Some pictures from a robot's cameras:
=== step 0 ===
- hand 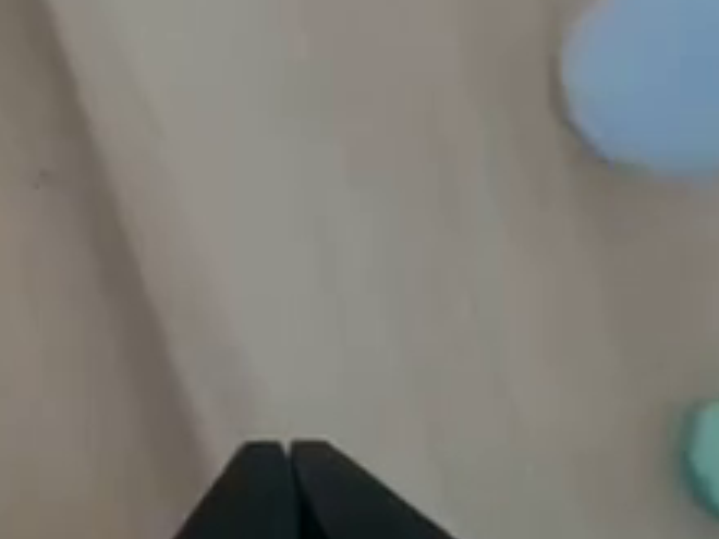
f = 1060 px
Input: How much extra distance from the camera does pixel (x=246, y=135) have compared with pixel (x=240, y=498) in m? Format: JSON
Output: {"result_m": 0.085}
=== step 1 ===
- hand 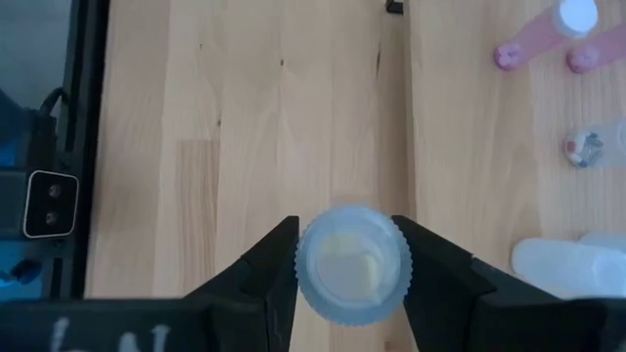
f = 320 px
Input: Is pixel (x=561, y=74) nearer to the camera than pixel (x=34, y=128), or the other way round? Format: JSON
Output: {"result": "pixel (x=34, y=128)"}
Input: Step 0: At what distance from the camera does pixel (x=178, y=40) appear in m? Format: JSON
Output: {"result_m": 0.174}
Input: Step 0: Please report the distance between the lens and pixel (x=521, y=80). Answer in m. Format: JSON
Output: {"result_m": 0.184}
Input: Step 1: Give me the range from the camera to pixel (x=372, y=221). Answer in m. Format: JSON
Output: {"result_m": 0.086}
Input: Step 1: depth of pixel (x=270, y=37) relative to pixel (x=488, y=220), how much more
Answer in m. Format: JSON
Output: {"result_m": 0.038}
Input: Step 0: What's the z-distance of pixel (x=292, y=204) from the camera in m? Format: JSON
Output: {"result_m": 0.170}
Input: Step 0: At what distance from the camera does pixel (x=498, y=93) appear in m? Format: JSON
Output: {"result_m": 0.183}
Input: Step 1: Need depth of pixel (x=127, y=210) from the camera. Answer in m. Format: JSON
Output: {"result_m": 0.251}
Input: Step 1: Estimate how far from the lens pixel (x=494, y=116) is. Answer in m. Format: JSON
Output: {"result_m": 0.251}
